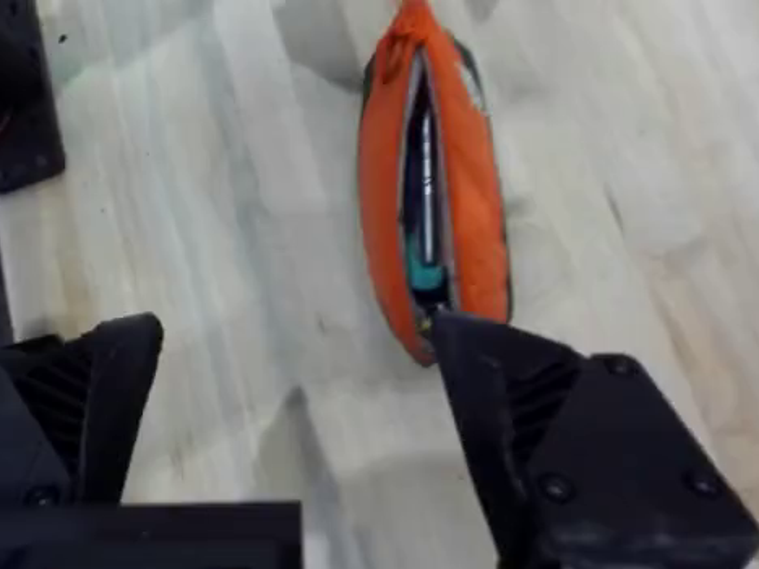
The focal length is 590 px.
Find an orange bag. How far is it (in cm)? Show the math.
Pixel: (427, 172)
Endpoints: (359, 188), (497, 174)
Size in the image = sqrt((497 - 359)^2 + (188 - 174)^2) = 139 px
True size: about 8.0 cm
Depth = focal length * true size / size in the image = 590 * 8.0 / 139 = 34.0 cm
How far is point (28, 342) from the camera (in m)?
0.454
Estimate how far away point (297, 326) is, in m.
0.423
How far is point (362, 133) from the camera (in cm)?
38.4
